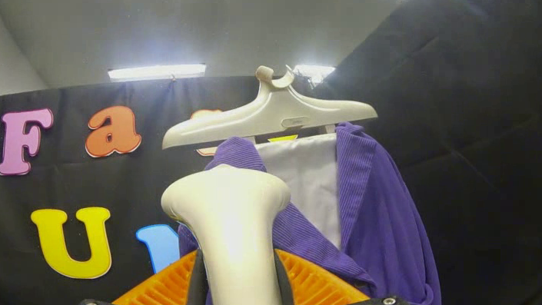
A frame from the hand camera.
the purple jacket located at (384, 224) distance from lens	33.5cm
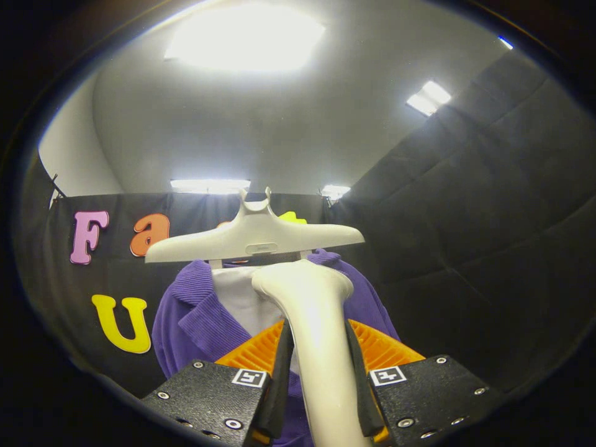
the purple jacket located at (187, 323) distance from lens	17.8cm
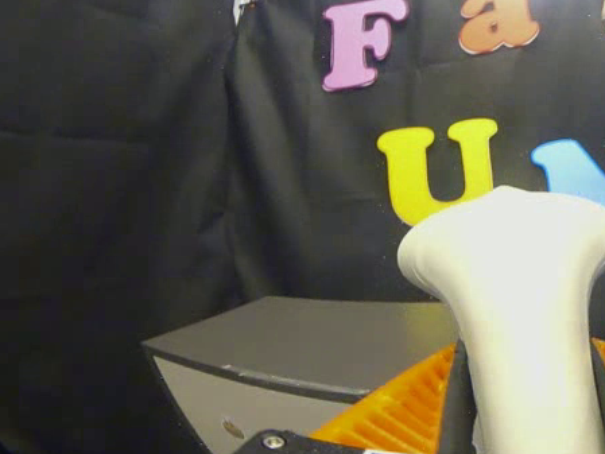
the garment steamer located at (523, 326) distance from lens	12.1cm
